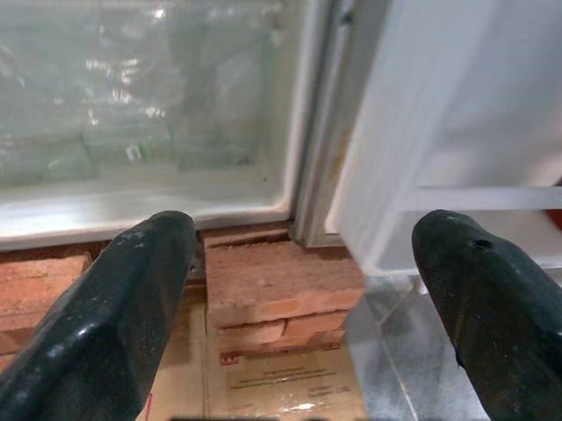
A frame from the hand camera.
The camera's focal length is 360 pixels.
the spot at (359, 39) z distance from camera = 27.5 cm
the spot at (468, 257) camera range = 7.4 cm
direct distance the spot at (167, 159)–the spot at (468, 312) = 47.2 cm
the spot at (205, 345) z distance from camera = 60.2 cm
